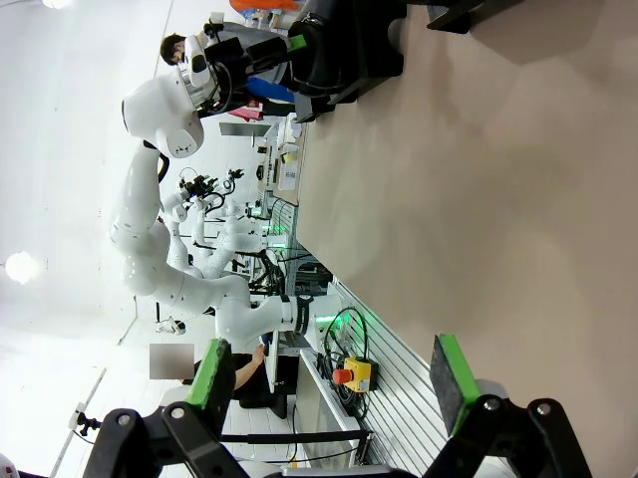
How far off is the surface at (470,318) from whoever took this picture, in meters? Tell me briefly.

From where the picture was taken, the surface at (470,318) is about 0.352 meters away.

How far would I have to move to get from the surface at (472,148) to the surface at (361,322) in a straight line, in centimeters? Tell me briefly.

The distance from the surface at (472,148) to the surface at (361,322) is 68.5 centimeters.

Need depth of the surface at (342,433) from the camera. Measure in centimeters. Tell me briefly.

Relative to the camera, the surface at (342,433) sits at a depth of 72.7 centimeters.

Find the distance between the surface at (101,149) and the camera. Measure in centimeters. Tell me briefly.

The depth of the surface at (101,149) is 449.5 centimeters.

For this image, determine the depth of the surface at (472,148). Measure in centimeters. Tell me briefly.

Along the camera's viewing axis, the surface at (472,148) is 37.0 centimeters out.

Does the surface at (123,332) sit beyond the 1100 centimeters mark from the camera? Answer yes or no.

No

